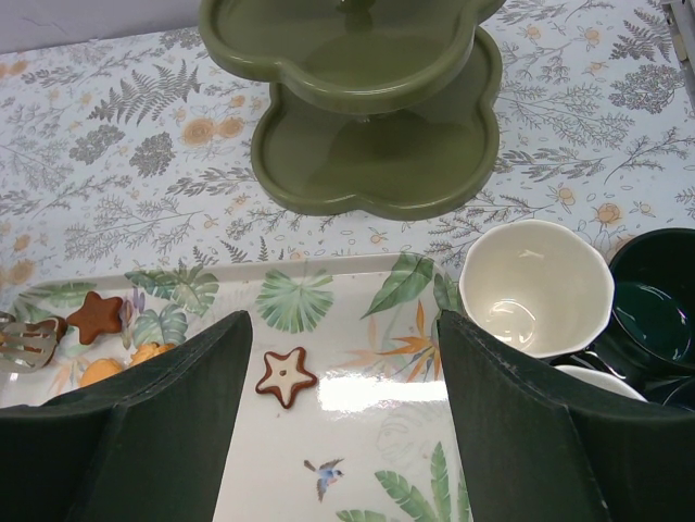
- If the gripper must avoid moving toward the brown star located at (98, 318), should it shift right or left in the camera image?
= right
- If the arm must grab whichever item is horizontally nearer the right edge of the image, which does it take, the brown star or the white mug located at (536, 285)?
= the white mug
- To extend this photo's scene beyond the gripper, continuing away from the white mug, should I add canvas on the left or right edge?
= left
